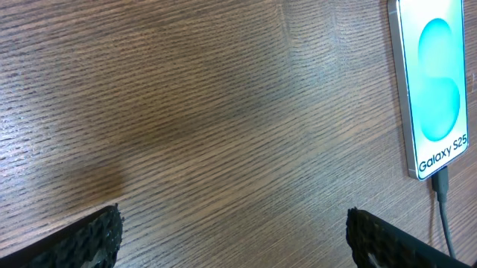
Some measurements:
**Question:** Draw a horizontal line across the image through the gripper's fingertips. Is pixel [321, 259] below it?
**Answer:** Yep.

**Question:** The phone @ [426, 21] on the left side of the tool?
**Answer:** Nope.

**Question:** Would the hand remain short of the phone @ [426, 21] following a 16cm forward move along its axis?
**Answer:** Nope.

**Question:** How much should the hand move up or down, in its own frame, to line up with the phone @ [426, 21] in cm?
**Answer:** up 7.0

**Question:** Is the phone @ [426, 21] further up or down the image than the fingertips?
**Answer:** Up.

